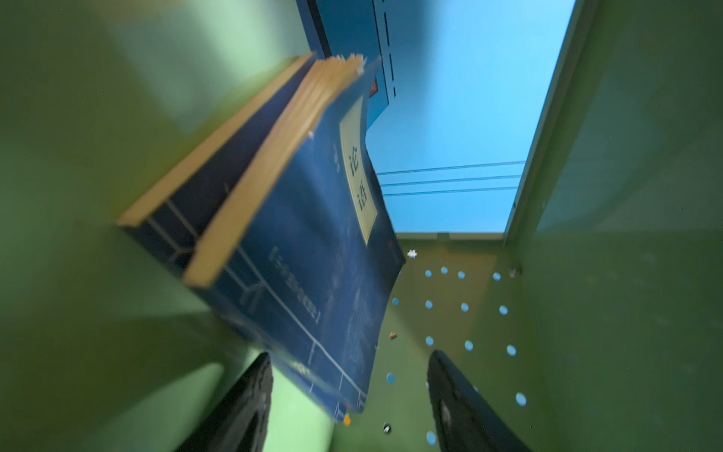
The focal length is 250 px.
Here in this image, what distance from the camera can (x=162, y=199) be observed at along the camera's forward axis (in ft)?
0.200

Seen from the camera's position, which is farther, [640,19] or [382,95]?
[382,95]

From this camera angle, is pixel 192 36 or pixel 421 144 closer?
pixel 192 36

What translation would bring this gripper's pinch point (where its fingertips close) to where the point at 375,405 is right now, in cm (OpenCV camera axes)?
(1.8, 7.7, 9.4)

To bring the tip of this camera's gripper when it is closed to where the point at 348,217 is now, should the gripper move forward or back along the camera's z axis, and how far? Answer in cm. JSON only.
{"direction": "forward", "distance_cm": 4.1}

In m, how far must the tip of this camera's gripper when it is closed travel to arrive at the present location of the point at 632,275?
0.124

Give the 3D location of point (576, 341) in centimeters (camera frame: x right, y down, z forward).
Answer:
(12.8, 6.4, 14.5)

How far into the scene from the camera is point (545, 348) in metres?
0.176

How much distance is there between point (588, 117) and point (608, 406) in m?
0.135

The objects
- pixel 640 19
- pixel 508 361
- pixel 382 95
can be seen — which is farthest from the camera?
pixel 382 95

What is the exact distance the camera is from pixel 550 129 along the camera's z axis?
6.30 inches

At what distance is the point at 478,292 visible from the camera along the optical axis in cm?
22.4

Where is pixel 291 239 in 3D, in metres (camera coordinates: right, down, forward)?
(-0.021, 0.006, 0.088)

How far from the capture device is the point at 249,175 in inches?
3.15

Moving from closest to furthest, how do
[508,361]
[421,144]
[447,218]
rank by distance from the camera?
[508,361], [421,144], [447,218]

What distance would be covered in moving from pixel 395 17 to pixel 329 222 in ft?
0.956

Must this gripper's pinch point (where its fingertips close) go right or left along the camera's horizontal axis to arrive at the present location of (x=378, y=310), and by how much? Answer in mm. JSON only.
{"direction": "right", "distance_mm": 21}

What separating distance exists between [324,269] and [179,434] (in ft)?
0.217

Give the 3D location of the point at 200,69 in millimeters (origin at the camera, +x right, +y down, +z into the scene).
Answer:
(-48, -46, 81)

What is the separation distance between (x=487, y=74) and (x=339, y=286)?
0.350 metres

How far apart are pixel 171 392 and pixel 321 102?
0.337 feet

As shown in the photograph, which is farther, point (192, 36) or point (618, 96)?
point (618, 96)

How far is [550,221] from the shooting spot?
17.3 centimetres

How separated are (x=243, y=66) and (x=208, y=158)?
1.93 inches

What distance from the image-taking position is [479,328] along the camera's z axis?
0.206 metres

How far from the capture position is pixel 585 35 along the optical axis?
0.413ft

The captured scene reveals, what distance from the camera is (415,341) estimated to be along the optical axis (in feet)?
0.692
